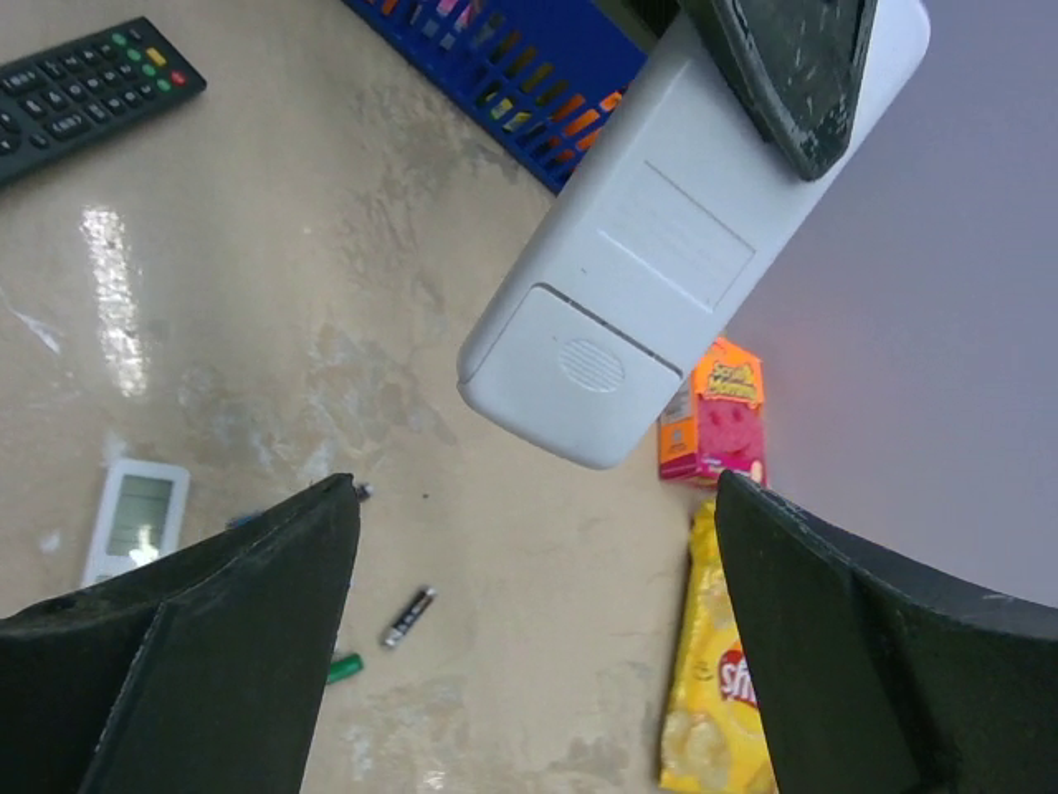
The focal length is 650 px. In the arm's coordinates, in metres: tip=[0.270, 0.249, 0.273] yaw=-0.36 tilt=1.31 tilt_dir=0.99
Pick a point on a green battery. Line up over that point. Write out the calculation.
Green battery: at (347, 669)
Spot straight below the gripper: (227, 574)
Offset right in the picture ≈ 0.068 m
Offset up in the picture ≈ -0.048 m
Picture right, in the arm's axes = (cos(yaw), sin(yaw)) = (cos(-0.36), sin(-0.36)) = (0.936, -0.352)
Picture up, in the arm's axes = (-sin(yaw), cos(yaw)) = (0.352, 0.936)
Move = offset right × picture right + offset up × picture up = 0.068 × (0.936, -0.352) + (-0.048) × (0.352, 0.936) = (0.047, -0.069) m
Target = tip + move = (0.270, 0.249) + (0.047, -0.069) = (0.317, 0.180) m
Length of the move = √(0.047² + (-0.069)²) = 0.083 m
Lined up before the move (within 0.02 m)? 0.083 ≥ 0.02, so no
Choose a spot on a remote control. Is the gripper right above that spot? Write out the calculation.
Remote control: at (78, 91)
Spot straight below the gripper: (227, 574)
Offset right in the picture ≈ -0.116 m
Offset up in the picture ≈ 0.231 m
Picture right, in the arm's axes = (cos(yaw), sin(yaw)) = (cos(-0.36), sin(-0.36)) = (0.936, -0.352)
Picture up, in the arm's axes = (-sin(yaw), cos(yaw)) = (0.352, 0.936)
Move = offset right × picture right + offset up × picture up = -0.116 × (0.936, -0.352) + 0.231 × (0.352, 0.936) = (-0.027, 0.257) m
Target = tip + move = (0.270, 0.249) + (-0.027, 0.257) = (0.243, 0.506) m
Length of the move = √((-0.027)² + 0.257²) = 0.258 m
Lined up (within 0.02 m)? 0.258 ≥ 0.02, so no
